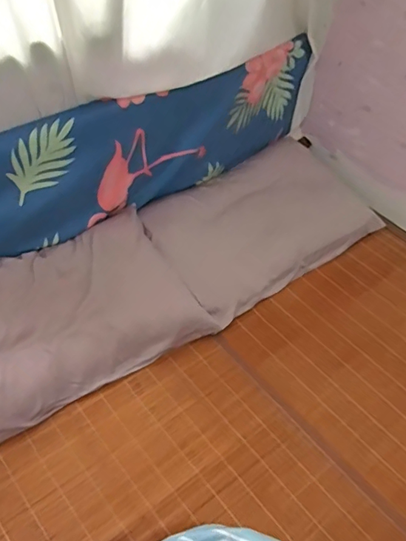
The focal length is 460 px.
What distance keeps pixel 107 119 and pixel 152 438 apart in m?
0.760

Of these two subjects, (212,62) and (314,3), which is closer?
(212,62)

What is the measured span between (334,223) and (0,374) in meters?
1.045

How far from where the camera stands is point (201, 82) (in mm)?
1280

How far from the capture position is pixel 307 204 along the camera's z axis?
149.8cm

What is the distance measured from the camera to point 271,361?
46.59 inches

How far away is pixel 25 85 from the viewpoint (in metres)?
0.985

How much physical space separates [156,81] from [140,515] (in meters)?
1.007

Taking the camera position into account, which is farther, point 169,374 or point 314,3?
point 314,3

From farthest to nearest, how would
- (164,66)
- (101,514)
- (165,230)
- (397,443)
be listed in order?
1. (165,230)
2. (164,66)
3. (397,443)
4. (101,514)

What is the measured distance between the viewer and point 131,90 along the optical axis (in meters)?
1.166

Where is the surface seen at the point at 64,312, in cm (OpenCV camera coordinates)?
(-32.9, 10.2, 105.1)

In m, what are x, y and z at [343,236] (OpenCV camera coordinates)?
(0.408, -0.090, 1.464)

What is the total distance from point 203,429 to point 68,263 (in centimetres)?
51.6

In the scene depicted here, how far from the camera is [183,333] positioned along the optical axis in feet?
3.712

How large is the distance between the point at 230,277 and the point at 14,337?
603 millimetres

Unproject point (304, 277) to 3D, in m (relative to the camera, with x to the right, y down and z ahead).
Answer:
(0.284, 0.029, 1.375)

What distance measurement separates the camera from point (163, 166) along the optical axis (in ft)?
4.308

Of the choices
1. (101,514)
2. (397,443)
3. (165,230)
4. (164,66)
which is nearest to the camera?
(101,514)

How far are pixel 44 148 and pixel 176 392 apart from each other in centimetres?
64.3

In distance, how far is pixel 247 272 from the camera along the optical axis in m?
1.322

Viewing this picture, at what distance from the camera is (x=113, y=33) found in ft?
3.480

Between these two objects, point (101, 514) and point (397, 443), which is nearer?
point (101, 514)
